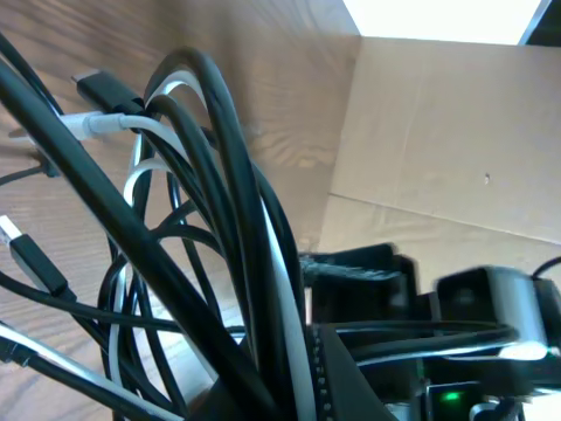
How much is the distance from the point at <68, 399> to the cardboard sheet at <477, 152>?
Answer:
approximately 34.8 in
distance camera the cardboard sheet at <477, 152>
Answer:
approximately 34.0 in
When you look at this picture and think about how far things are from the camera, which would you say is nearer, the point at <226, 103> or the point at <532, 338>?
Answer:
the point at <226, 103>
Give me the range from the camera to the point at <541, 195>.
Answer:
approximately 32.3 in
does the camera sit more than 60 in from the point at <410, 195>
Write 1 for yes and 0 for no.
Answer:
0
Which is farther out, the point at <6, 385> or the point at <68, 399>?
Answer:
the point at <68, 399>
